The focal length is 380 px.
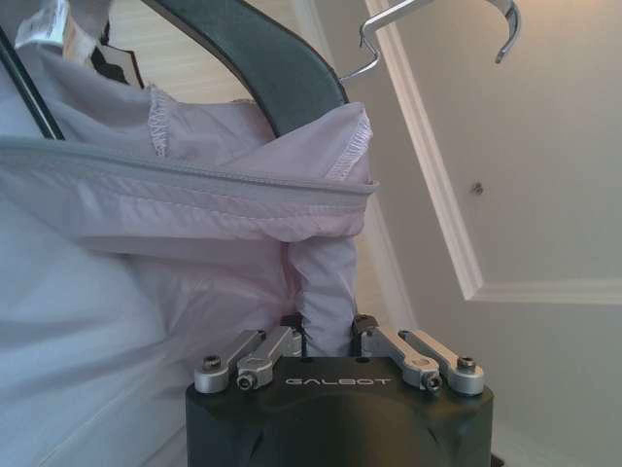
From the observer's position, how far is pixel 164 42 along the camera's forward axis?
3.64 metres

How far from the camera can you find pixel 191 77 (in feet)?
11.95

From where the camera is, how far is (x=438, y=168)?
2.83m
